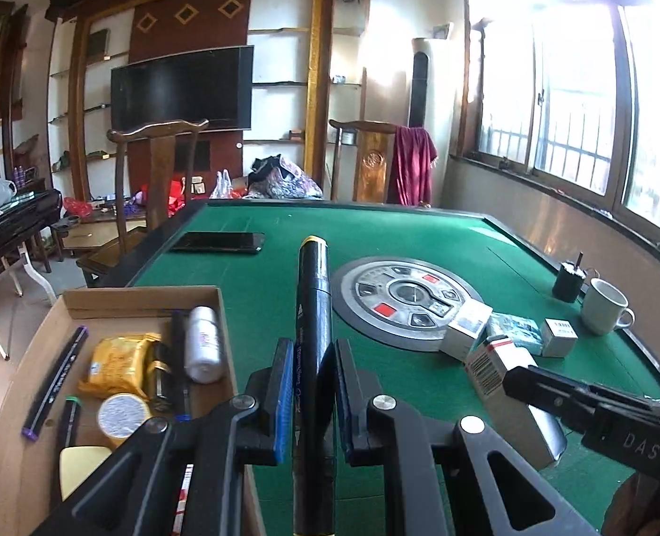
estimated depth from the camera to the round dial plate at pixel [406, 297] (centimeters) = 37.3
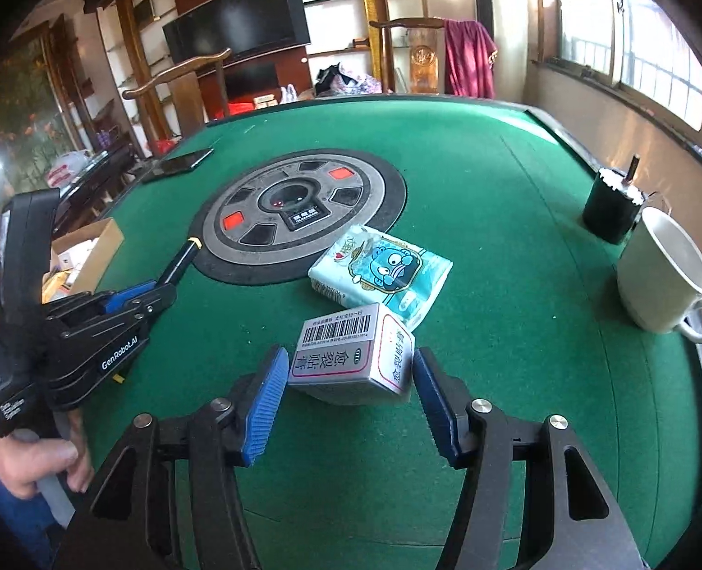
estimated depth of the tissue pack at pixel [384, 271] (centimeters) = 15.8
